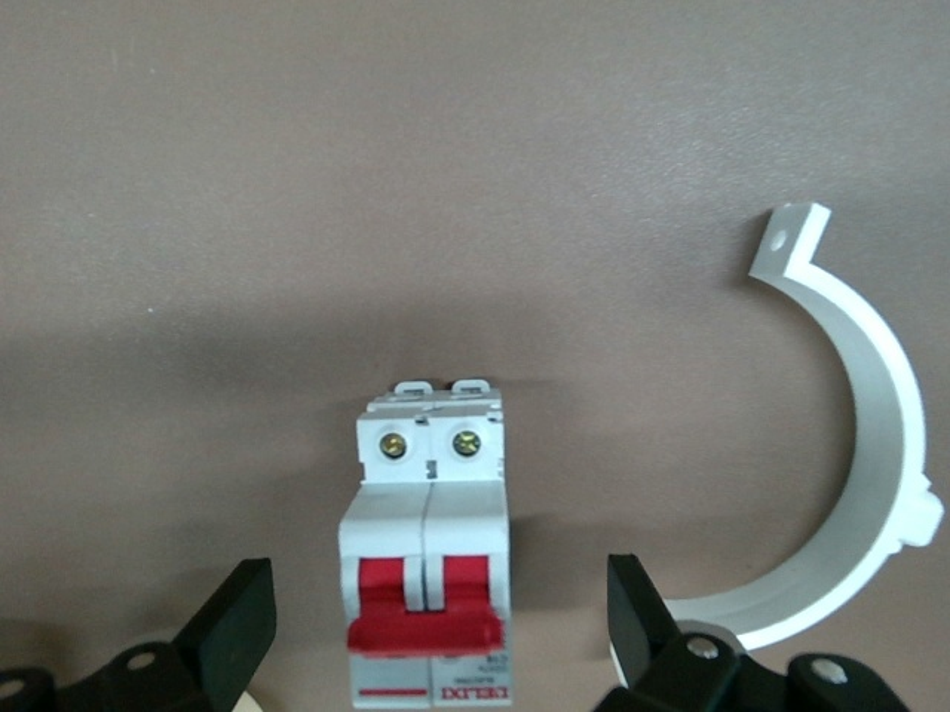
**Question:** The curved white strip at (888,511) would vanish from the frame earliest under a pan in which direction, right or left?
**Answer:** left

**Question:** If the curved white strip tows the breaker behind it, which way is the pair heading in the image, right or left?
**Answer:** right

